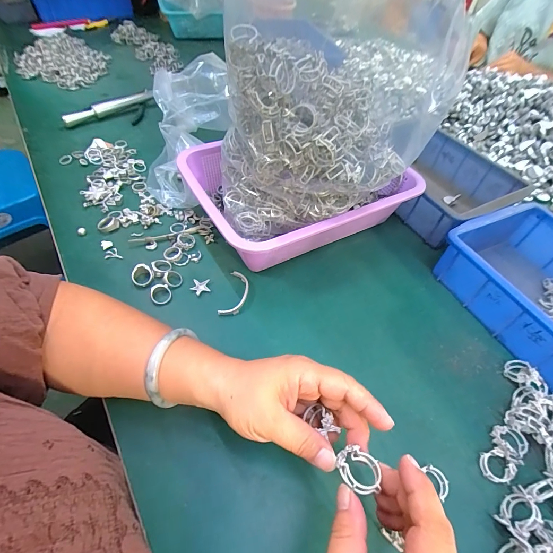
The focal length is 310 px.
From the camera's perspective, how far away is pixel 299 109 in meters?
0.27

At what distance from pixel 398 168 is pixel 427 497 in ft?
0.86

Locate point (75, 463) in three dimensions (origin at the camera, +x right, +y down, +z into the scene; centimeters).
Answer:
(-12.6, 11.7, 19.5)

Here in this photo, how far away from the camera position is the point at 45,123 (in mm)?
591

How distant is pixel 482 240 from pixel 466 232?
2.28 inches

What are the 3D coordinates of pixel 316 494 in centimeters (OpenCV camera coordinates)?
(3.3, 18.4, 26.2)

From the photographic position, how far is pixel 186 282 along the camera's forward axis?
39.0 centimetres

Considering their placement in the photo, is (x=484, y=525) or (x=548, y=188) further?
(x=548, y=188)

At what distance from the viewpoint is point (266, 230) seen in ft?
1.24

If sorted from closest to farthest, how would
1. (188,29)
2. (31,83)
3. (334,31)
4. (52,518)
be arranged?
1. (52,518)
2. (31,83)
3. (188,29)
4. (334,31)

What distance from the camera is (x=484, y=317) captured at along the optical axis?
0.38m

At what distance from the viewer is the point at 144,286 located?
37.9 cm

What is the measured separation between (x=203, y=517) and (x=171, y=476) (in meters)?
0.04

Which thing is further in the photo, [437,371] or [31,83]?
[31,83]

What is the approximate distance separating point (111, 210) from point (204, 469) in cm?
37.3

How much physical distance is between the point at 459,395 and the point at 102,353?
0.35 m

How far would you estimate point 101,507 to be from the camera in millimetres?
191

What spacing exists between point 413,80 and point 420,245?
1.554 ft

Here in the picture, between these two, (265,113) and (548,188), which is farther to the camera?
(548,188)

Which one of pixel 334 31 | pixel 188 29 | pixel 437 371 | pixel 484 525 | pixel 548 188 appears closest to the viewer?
pixel 484 525

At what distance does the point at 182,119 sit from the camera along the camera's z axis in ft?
1.79

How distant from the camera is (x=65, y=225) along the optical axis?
42.8 centimetres

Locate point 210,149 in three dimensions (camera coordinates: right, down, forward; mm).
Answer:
(-94, -183, 447)
